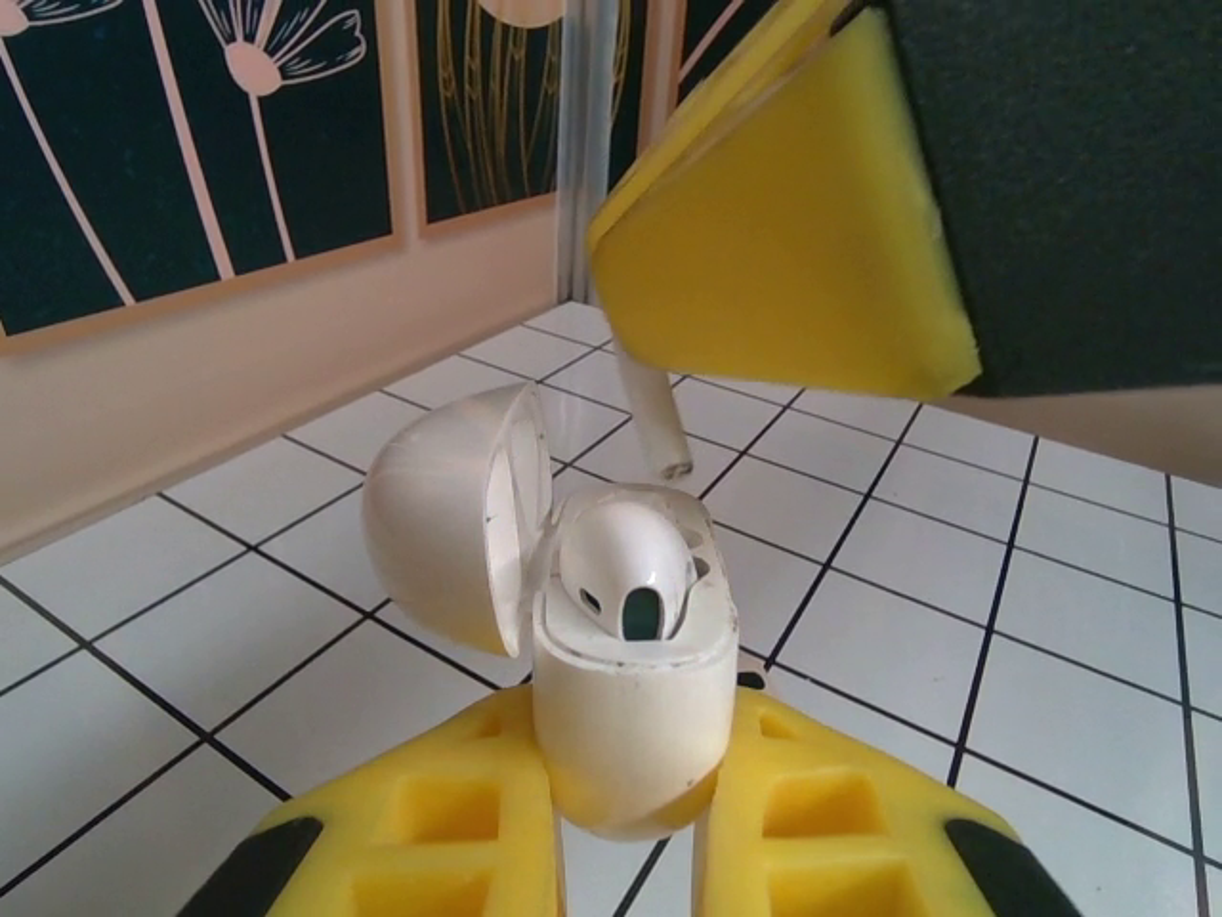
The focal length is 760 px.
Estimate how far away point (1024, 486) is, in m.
0.588
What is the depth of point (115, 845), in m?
0.301
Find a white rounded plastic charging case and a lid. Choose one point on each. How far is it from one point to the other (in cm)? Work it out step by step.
White rounded plastic charging case: at (464, 526), depth ≈ 6.6 cm
Lid: at (461, 486), depth ≈ 6.8 cm
Difference across the image ≈ 0.4 cm
Depth difference = 6.8 - 6.6 = 0.2 cm
Total distance = √(difference across the image² + depth difference²) = √(0.4² + 0.2²) = 0.4 cm
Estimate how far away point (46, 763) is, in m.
0.330
